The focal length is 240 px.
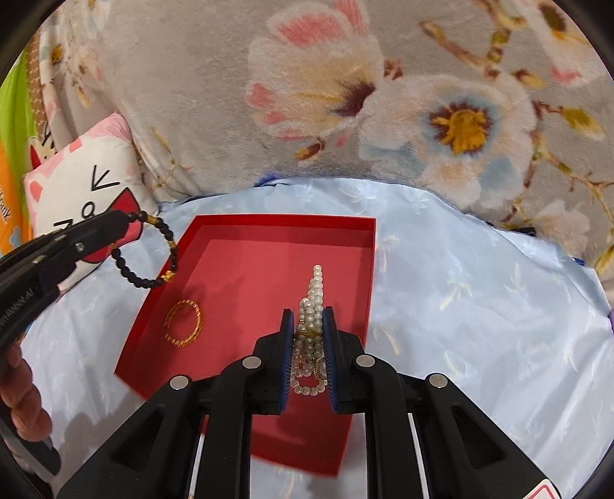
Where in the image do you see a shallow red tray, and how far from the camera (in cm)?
(238,269), 29.5 cm

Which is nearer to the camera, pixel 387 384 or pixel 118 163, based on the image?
pixel 387 384

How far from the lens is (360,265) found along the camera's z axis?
0.27 meters

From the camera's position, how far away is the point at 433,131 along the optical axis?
0.20 meters

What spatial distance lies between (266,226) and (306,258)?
6.5 cm

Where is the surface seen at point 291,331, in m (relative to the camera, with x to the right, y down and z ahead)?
(-0.008, 0.033, 0.105)

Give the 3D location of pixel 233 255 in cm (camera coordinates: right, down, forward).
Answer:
(-10.3, -0.5, 31.3)

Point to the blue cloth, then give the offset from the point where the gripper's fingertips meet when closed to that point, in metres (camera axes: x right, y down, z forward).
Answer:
(479, 307), offset (0.178, 0.015, 0.069)

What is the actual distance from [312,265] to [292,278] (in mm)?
29

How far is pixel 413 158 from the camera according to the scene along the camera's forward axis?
9.75 inches

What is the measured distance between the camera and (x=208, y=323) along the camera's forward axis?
253 mm

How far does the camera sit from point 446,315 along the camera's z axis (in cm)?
20.7

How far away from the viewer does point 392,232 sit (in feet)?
0.89

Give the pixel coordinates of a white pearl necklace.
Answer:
[314,296]

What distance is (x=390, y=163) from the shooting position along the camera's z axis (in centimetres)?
27.2

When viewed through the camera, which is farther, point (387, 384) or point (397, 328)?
point (397, 328)

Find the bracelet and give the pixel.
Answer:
[147,253]

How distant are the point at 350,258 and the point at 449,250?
0.385 ft

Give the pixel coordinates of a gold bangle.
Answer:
(184, 323)

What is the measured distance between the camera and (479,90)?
13.8 centimetres

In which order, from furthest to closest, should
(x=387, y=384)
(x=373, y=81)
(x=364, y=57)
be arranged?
(x=373, y=81) > (x=364, y=57) > (x=387, y=384)

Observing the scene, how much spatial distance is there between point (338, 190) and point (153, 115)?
35.8cm
